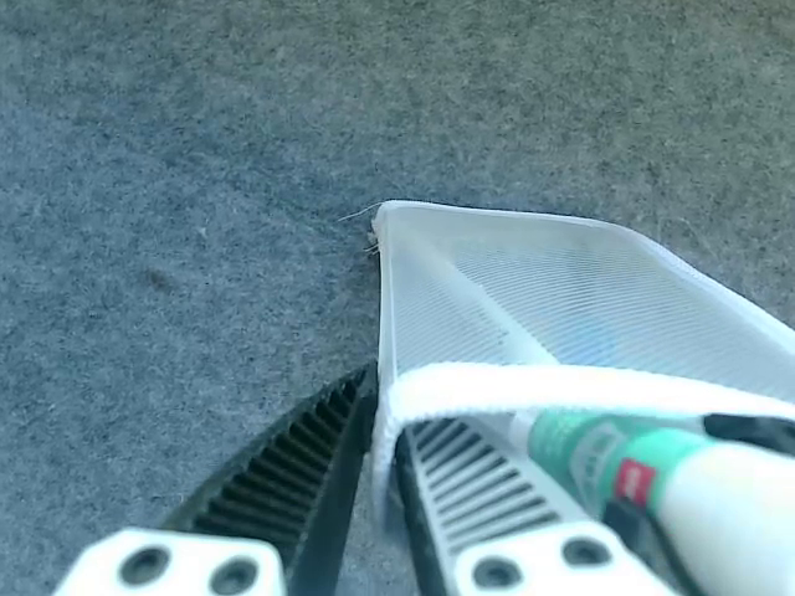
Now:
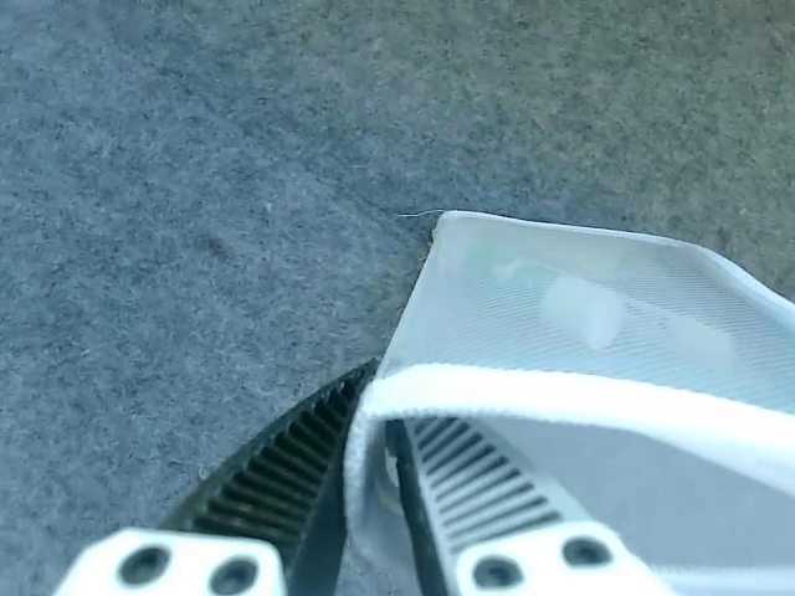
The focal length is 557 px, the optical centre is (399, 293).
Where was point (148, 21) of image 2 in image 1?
[56, 76]
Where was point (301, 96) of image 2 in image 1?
[215, 118]
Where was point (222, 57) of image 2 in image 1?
[133, 96]
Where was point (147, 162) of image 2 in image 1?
[78, 211]
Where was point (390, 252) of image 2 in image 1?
[328, 252]
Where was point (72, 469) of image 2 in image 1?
[59, 523]
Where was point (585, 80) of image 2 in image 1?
[490, 46]
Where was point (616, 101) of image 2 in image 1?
[525, 61]
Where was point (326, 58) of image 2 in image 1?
[233, 77]
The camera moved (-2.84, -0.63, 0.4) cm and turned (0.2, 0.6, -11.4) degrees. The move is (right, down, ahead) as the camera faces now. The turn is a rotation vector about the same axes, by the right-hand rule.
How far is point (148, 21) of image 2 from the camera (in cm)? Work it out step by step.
Same point in image 1: (56, 76)
Lens distortion: small
Corrected for the turn = (56, 76) rotated by (-0.2, -0.6, 11.4) degrees = (98, 13)
Shift in x = 98 - 148 = -50 px
Pixels from centre = 98 - 399 = -301 px
Depth = (focal length × move right - pixels from centre × move ahead) / shift = (557 × (-2.84) - (-301) × 0.4) / (-50) = (-1581.88 - (-120.4)) / (-50) = -1461.48 / (-50) = 29.2 cm
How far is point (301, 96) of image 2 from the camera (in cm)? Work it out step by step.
Same point in image 1: (215, 118)
Lens distortion: small
Corrected for the turn = (215, 118) rotated by (-0.2, -0.6, 11.4) degrees = (247, 86)
Shift in x = 247 - 301 = -54 px
Pixels from centre = 247 - 399 = -152 px
Depth = (focal length × move right - pixels from centre × move ahead) / shift = (557 × (-2.84) - (-152) × 0.4) / (-54) = (-1581.88 - (-60.8)) / (-54) = -1521.08 / (-54) = 28.2 cm
